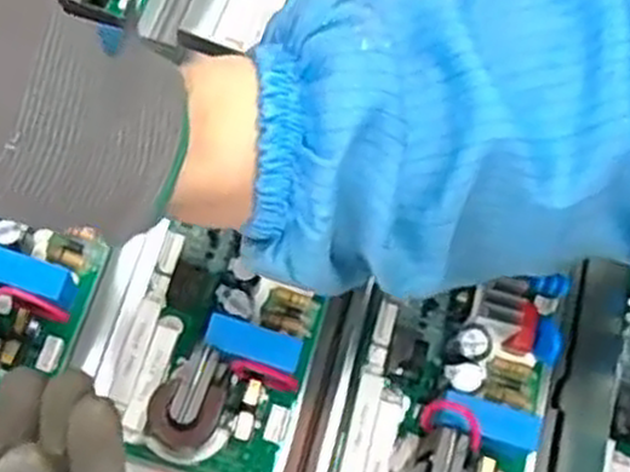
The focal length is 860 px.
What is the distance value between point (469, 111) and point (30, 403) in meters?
0.184

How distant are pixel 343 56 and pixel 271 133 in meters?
0.032

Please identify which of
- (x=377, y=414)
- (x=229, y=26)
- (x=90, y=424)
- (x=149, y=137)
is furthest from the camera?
(x=229, y=26)

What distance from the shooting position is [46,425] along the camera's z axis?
300mm

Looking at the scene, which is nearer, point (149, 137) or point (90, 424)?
point (149, 137)

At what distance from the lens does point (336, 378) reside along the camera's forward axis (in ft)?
1.309

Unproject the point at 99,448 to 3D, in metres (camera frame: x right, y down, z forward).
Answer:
(-0.072, 0.072, 0.284)

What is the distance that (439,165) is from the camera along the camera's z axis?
10.67 inches

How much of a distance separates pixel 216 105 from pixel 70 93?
0.045 metres

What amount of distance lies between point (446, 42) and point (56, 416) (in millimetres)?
184

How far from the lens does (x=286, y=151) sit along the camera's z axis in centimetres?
25.8

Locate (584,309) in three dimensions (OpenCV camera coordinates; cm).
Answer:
(12.7, 3.5, 42.1)

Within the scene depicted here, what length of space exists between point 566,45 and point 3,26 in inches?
6.45

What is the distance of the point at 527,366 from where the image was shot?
406 millimetres

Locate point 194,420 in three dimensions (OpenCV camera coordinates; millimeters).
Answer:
(-49, 75, 344)

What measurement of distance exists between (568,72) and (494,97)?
0.087 ft

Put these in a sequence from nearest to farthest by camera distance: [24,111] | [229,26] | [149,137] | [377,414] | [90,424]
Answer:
[24,111] → [149,137] → [90,424] → [377,414] → [229,26]

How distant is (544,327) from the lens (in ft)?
1.325

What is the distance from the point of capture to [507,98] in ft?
0.865

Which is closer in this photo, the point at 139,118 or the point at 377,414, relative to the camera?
the point at 139,118

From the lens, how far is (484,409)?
14.58 inches

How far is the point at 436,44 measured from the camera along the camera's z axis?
265 mm
